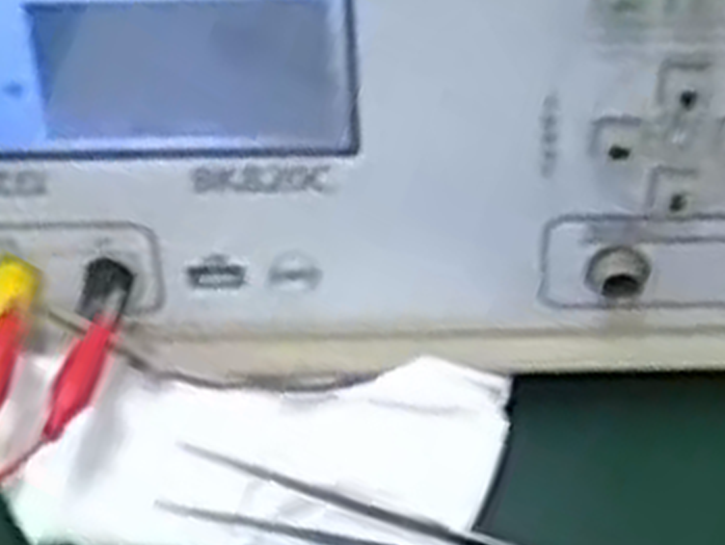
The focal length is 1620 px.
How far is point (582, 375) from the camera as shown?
43.6 centimetres

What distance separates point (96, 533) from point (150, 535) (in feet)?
0.04

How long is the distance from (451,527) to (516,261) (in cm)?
12.3

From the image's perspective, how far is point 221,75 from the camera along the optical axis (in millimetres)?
394

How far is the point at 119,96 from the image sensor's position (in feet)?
1.31

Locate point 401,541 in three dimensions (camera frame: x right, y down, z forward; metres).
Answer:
(0.010, 0.066, 0.397)

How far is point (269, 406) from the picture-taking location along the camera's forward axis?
1.402ft

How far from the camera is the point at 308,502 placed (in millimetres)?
405

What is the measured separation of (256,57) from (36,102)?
0.06 meters

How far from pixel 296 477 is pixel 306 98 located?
3.73 inches

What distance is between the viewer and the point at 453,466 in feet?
1.34

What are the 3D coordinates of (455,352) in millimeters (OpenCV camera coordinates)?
(25, 21, 434)

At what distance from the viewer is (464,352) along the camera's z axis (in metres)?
0.43

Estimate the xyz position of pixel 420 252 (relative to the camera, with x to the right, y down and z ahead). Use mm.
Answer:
(18, -6, 502)

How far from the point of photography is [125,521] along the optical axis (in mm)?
406

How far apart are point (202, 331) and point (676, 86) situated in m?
0.14

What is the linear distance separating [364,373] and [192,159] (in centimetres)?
7.5

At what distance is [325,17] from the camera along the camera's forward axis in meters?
0.38
